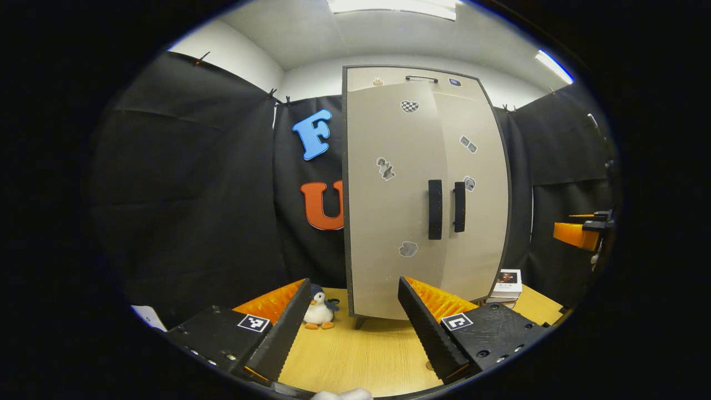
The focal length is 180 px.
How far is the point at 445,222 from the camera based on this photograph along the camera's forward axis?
368 millimetres

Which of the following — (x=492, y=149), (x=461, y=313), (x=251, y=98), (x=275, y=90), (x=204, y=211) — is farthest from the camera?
(x=275, y=90)

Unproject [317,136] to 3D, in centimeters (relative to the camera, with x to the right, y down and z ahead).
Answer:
(-23.0, -45.9, 100.6)

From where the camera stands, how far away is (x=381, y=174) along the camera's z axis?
1.343ft

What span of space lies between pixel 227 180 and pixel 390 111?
2.474ft

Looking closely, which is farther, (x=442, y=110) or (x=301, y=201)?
(x=301, y=201)

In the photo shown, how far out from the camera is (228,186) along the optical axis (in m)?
0.68

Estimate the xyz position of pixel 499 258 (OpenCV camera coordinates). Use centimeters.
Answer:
(44.5, 19.5, 38.5)

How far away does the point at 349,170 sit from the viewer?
1.415ft

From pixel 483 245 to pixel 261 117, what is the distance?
4.053ft

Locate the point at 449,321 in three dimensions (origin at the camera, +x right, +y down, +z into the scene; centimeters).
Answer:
(4.8, 6.9, 6.1)

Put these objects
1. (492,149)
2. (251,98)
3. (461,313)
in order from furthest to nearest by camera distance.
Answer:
(251,98) → (492,149) → (461,313)

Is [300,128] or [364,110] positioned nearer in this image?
[364,110]

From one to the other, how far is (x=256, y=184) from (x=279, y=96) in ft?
2.46

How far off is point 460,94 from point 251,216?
1086 mm

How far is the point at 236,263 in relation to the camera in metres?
0.68

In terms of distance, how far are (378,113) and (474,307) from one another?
0.47 m

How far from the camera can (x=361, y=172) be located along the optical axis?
423 millimetres

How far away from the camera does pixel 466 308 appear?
0.07 m

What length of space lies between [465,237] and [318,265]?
0.91 metres

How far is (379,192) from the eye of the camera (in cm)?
41.3

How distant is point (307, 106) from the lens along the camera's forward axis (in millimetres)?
998

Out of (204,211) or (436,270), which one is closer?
(436,270)
